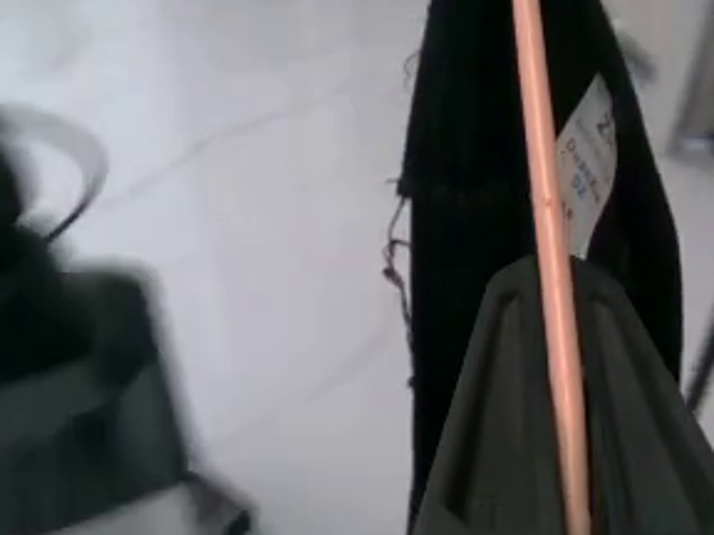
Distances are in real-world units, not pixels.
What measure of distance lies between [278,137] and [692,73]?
1.04 metres

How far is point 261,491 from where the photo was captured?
1.31 m

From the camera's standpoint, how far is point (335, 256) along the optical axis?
174.7 centimetres

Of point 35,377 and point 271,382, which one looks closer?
point 35,377

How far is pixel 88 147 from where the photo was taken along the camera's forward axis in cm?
213.2

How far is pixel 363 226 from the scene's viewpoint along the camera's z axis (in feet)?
5.96

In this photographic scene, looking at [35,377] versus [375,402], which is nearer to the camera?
[35,377]

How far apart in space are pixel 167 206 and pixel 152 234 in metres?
0.10

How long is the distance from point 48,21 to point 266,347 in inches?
66.80

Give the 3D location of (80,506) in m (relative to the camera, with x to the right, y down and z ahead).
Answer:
(-0.140, 0.124, 0.434)

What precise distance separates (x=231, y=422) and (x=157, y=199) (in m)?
0.71

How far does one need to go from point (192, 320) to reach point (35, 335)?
3.766 ft

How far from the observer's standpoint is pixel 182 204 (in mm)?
1922

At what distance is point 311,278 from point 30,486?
1.25 meters

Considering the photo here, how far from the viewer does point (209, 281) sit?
1.71 meters

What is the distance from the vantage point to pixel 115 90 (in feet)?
7.70

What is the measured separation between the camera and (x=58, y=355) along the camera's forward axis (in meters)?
0.50

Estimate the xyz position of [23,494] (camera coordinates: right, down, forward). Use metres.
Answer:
(-0.172, 0.119, 0.444)

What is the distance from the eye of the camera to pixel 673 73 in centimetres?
192.5

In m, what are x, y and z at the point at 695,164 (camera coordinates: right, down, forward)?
(0.857, -0.263, 1.960)

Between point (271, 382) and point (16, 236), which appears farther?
point (271, 382)
